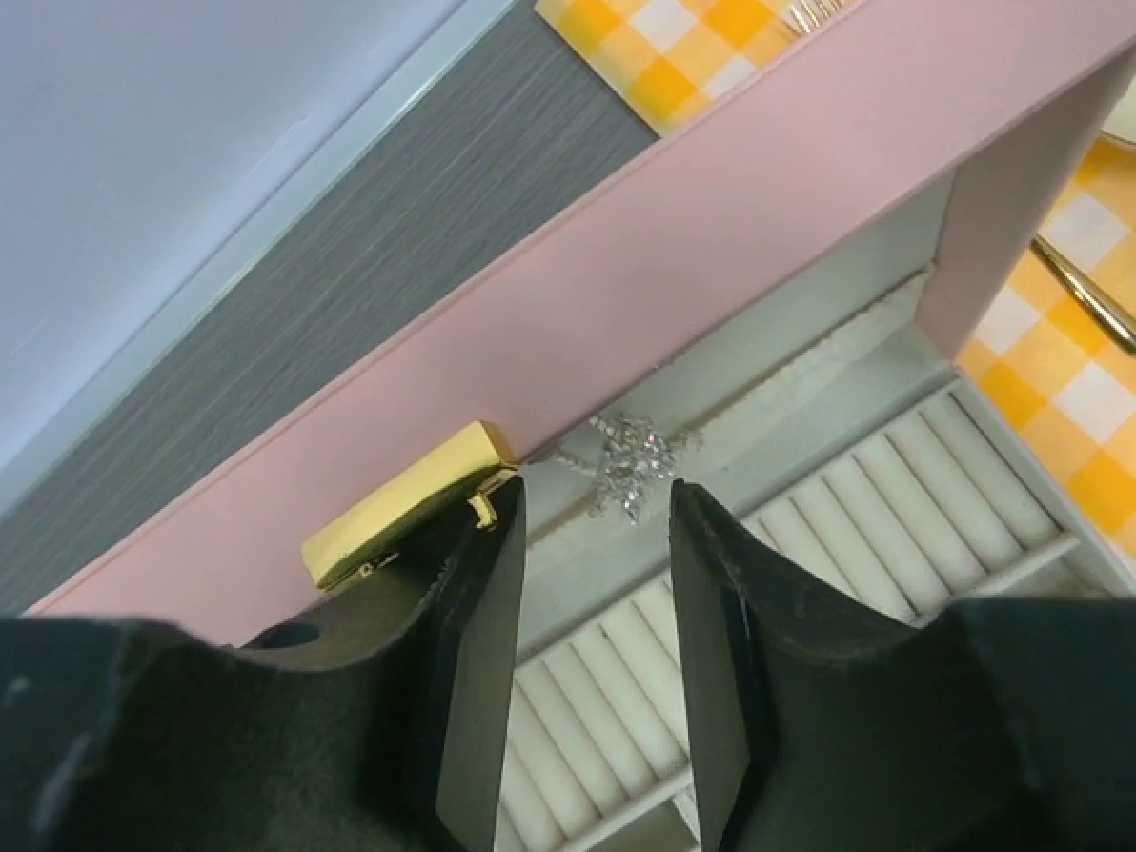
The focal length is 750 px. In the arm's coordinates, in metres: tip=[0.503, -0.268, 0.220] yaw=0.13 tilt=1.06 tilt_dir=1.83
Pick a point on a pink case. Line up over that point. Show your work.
Pink case: at (984, 63)
Going straight down, the gripper lands at: (594, 494)
Gap right in the image ≈ 0.067 m
Gap up in the image ≈ 0.056 m
Image right, in the arm's axes = (cos(yaw), sin(yaw)) = (cos(0.13), sin(0.13)) = (0.992, 0.130)
Image up, in the arm's axes = (-sin(yaw), cos(yaw)) = (-0.130, 0.992)
Move = gap right · image right + gap up · image up = 0.067 · (0.992, 0.130) + 0.056 · (-0.130, 0.992) = (0.059, 0.064) m
New position = tip + move = (0.503, -0.268) + (0.059, 0.064) = (0.562, -0.204) m
Length of the move = √(0.059² + 0.064²) = 0.087 m
Lined up before the move (within 0.02 m)? 0.087 ≥ 0.02, so no
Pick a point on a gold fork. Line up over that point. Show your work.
Gold fork: at (1119, 323)
Going straight down, the gripper lands at: (594, 494)
Gap right in the image ≈ 0.176 m
Gap up in the image ≈ 0.076 m
Image right, in the arm's axes = (cos(yaw), sin(yaw)) = (cos(0.13), sin(0.13)) = (0.992, 0.130)
Image up, in the arm's axes = (-sin(yaw), cos(yaw)) = (-0.130, 0.992)
Move = gap right · image right + gap up · image up = 0.176 · (0.992, 0.130) + 0.076 · (-0.130, 0.992) = (0.165, 0.098) m
New position = tip + move = (0.503, -0.268) + (0.165, 0.098) = (0.668, -0.170) m
Length of the move = √(0.165² + 0.098²) = 0.192 m
Lined up before the move (within 0.02 m)? 0.192 ≥ 0.02, so no
